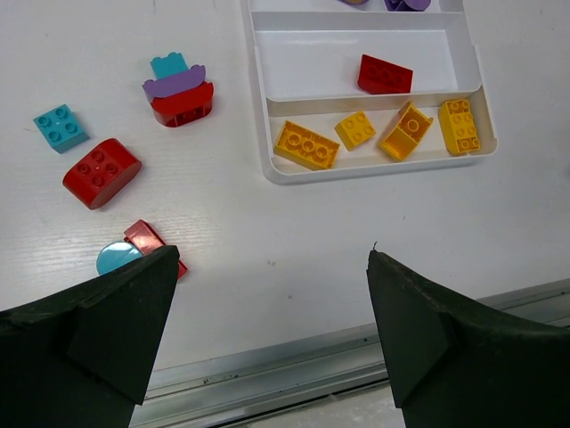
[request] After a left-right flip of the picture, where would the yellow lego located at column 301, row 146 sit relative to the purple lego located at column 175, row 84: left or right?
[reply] Left.
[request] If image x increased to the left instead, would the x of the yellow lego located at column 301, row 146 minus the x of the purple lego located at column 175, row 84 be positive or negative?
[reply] Negative.
